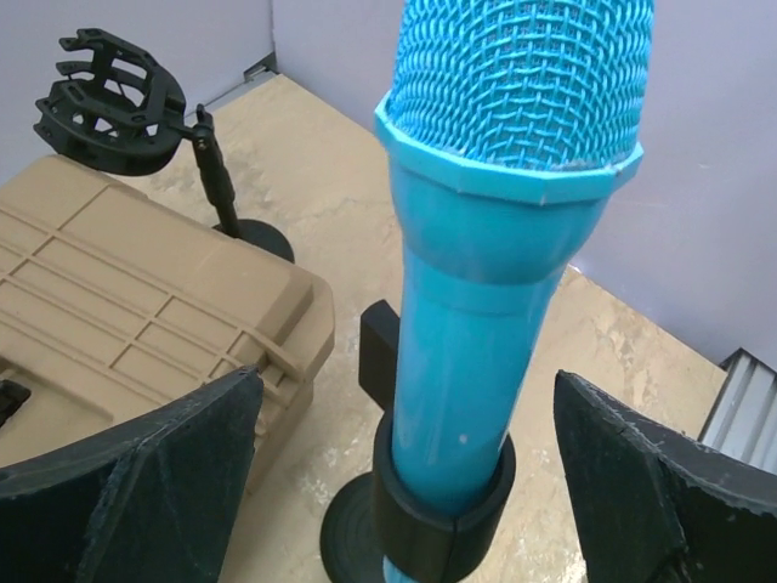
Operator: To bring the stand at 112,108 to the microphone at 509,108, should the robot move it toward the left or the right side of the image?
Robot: Right
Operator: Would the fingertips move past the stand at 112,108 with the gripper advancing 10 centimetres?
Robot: No
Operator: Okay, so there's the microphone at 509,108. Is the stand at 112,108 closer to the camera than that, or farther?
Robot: Farther
